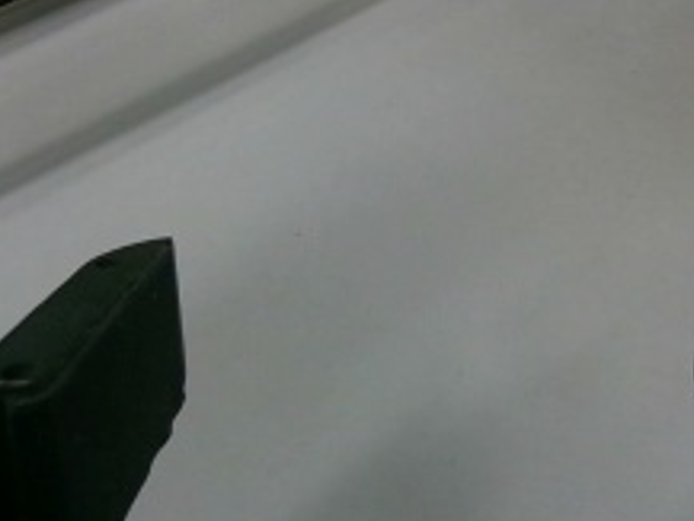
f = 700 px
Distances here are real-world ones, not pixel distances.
> Please determine how far apart pixel (564, 500) and pixel (193, 7) are.
about 19.1 cm
> Say the depth of pixel (564, 500).
about 13.9 cm
> How far back from the lens is pixel (606, 247)?
about 17.0 cm
> Quick one: depth of pixel (193, 7)?
about 23.6 cm
> which is deeper pixel (113, 289) or pixel (593, 177)
pixel (593, 177)
